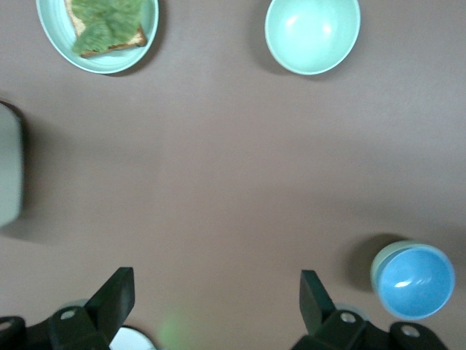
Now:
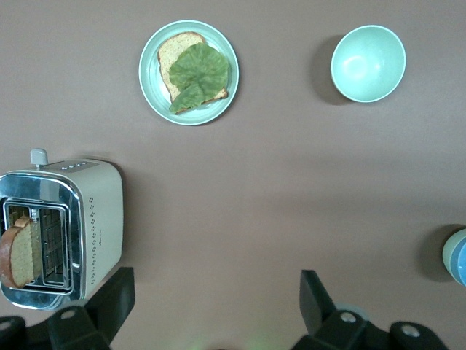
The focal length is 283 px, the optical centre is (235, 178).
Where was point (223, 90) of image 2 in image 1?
[138, 35]
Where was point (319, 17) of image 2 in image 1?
out of view
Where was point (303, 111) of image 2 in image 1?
[235, 75]
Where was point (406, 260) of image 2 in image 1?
[334, 264]
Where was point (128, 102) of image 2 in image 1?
[29, 34]
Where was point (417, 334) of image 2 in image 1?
on the gripper
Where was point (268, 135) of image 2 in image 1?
[192, 99]
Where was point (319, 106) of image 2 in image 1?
[255, 72]
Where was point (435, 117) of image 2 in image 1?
[390, 105]
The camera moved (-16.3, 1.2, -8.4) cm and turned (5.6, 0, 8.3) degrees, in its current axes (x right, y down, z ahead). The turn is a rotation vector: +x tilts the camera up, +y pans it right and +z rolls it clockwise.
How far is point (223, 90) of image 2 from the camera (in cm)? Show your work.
Same point in image 1: (138, 35)
Lens distortion: small
With the camera's turn undone = (138, 35) rotated by (-5.6, 0, -8.3) degrees = (125, 83)
Parallax in x = 125 - 223 = -98 px
Pixels from centre = 125 - 235 = -110 px
Depth = (focal length * move right - pixels from centre * move ahead) / parallax = (283 * (-16.3) - (-110) * (-8.4)) / (-98) = (-4612.9 - 924) / (-98) = -5536.9 / (-98) = 56.5 cm
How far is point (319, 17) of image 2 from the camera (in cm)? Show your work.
Same point in image 1: out of view, so can't triangulate
Depth by eye ~ 55.2 cm
